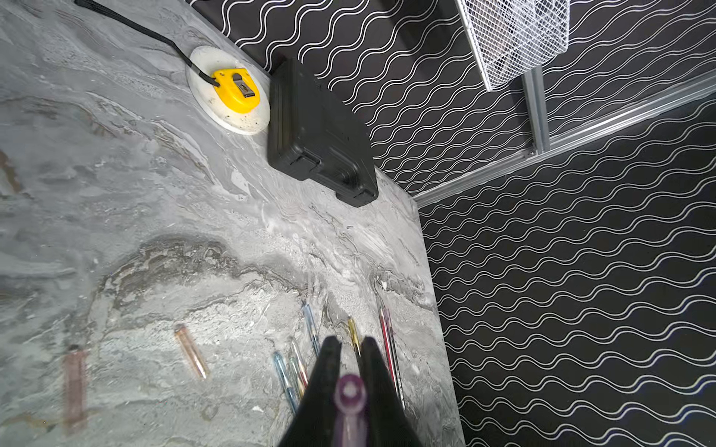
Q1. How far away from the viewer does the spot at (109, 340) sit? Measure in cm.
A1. around 19.1 centimeters

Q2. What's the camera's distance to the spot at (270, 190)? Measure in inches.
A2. around 14.5 inches

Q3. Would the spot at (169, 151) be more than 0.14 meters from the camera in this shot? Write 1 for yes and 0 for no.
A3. 1

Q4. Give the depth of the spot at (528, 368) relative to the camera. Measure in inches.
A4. around 23.6 inches

